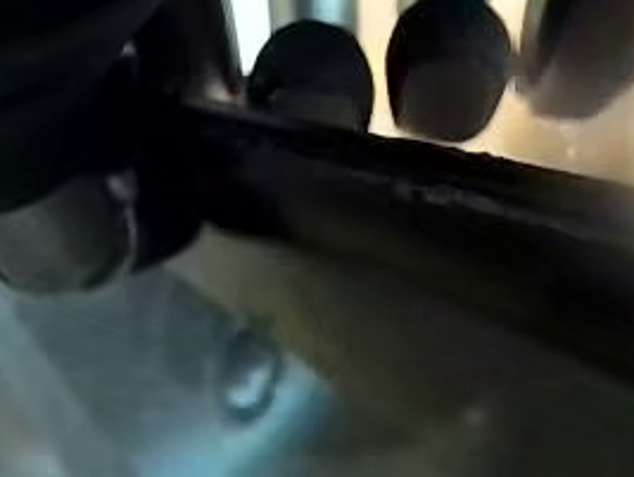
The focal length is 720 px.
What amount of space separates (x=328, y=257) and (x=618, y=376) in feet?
0.12

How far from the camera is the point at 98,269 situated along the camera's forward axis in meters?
0.10

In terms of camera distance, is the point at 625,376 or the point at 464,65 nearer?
the point at 625,376

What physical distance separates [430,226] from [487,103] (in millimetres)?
53

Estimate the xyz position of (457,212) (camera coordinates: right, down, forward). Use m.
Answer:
(0.014, -0.003, 0.070)

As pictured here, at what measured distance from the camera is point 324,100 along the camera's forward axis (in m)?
0.11

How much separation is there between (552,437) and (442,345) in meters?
0.02

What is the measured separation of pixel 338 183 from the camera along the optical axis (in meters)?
0.08

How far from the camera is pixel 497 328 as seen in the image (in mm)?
72

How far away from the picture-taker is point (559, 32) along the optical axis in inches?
4.40

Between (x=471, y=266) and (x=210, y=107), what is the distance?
0.129 feet

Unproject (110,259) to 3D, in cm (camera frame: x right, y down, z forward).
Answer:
(-2.7, 0.3, 9.5)

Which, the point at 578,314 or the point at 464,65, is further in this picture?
the point at 464,65

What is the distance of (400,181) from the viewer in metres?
0.07

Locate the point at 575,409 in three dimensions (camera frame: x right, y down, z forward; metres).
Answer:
(0.028, 0.019, 0.082)

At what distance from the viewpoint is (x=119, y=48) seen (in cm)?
7.0

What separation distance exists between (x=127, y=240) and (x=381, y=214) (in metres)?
0.04

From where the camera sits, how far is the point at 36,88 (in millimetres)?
65

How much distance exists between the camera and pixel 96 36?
0.201 ft
